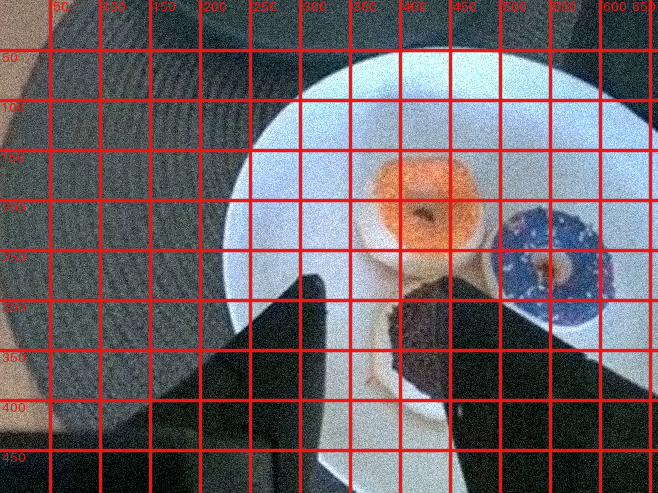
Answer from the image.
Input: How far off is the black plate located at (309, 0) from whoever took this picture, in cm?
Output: 30.6 centimetres
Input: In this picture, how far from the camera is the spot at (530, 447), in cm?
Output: 7.2 centimetres
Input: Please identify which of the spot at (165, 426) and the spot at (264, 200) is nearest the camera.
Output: The spot at (165, 426)
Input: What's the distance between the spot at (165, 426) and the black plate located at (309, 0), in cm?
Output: 28.2 centimetres
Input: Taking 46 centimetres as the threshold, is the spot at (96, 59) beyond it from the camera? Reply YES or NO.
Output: NO
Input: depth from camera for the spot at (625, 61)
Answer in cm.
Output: 25.9 centimetres
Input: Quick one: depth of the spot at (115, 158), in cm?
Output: 26.3 centimetres
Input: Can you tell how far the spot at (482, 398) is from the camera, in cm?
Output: 8.5 centimetres
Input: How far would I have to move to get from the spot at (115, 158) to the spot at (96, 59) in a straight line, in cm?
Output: 5.7 centimetres
